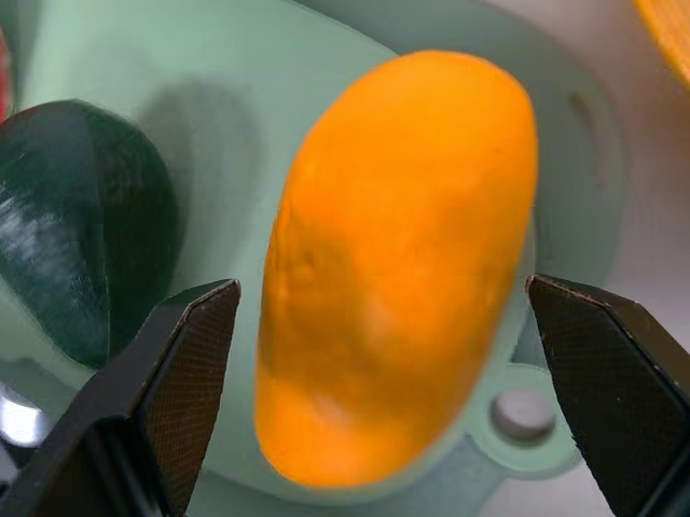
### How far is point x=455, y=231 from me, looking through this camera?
approx. 3.3 inches

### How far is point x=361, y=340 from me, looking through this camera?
approx. 3.4 inches

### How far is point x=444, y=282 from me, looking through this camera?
approx. 3.4 inches

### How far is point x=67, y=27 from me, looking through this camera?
approx. 6.5 inches

